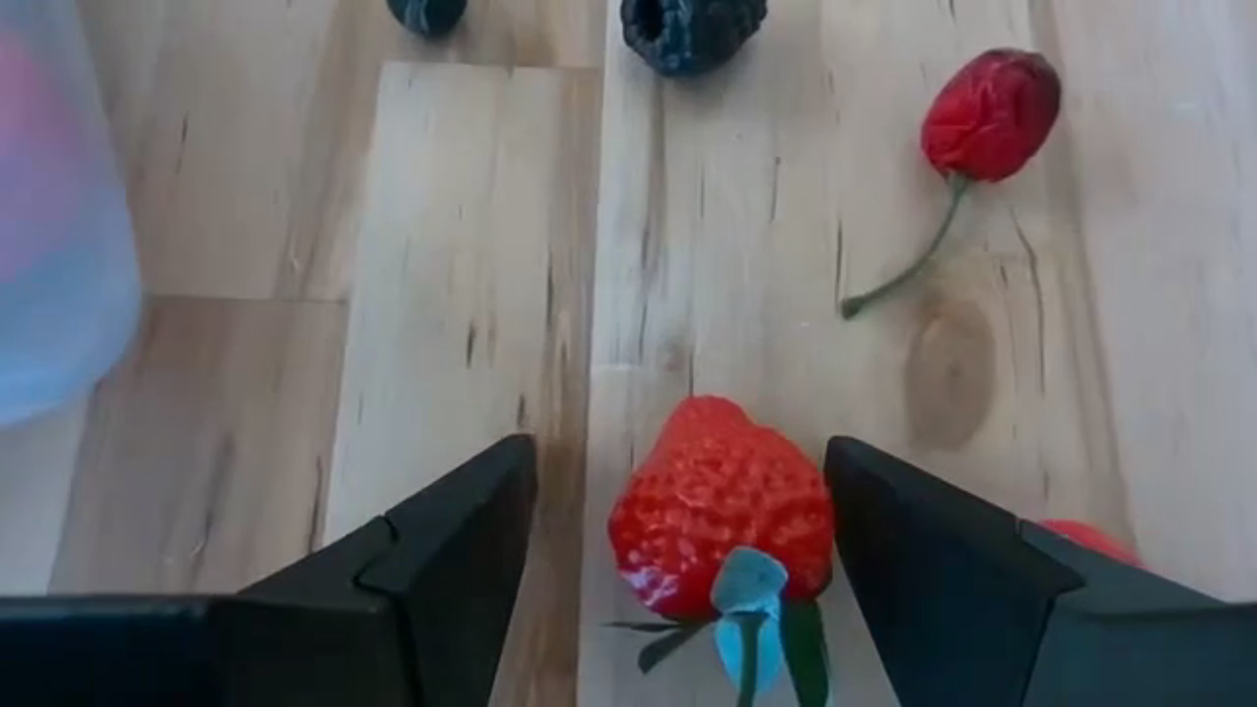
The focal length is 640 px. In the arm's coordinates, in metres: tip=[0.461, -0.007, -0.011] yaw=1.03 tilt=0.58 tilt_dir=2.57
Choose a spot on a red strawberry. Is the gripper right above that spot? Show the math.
Red strawberry: at (717, 505)
Where the gripper would land: (692, 470)
Gap right in the image ~ 0.001 m
Gap up in the image ~ -0.006 m
Image right, in the arm's axes = (cos(yaw), sin(yaw)) = (cos(1.03), sin(1.03)) = (0.515, 0.857)
Image up, in the arm's axes = (-sin(yaw), cos(yaw)) = (-0.857, 0.515)
Move = gap right * image right + gap up * image up = 0.001 * (0.515, 0.857) + (-0.006) * (-0.857, 0.515) = (0.006, -0.002) m
Goal = tip + move = (0.461, -0.007) + (0.006, -0.002) = (0.467, -0.009) m
Length of the move = sqrt(0.006**2 + (-0.002)**2) = 0.006 m
Lined up (within 0.02 m)? 0.006 < 0.02, so yes
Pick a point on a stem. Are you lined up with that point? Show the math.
Stem: at (957, 211)
Where the gripper would land: (692, 470)
Gap right in the image ~ 0.053 m
Gap up in the image ~ 0.049 m
Image right, in the arm's axes = (cos(yaw), sin(yaw)) = (cos(1.03), sin(1.03)) = (0.515, 0.857)
Image up, in the arm's axes = (-sin(yaw), cos(yaw)) = (-0.857, 0.515)
Move = gap right * image right + gap up * image up = 0.053 * (0.515, 0.857) + 0.049 * (-0.857, 0.515) = (-0.015, 0.071) m
Goal = tip + move = (0.461, -0.007) + (-0.015, 0.071) = (0.446, 0.064) m
Length of the move = sqrt((-0.015)**2 + 0.071**2) = 0.073 m
Lined up (within 0.02 m)? 0.073 >= 0.02, so no
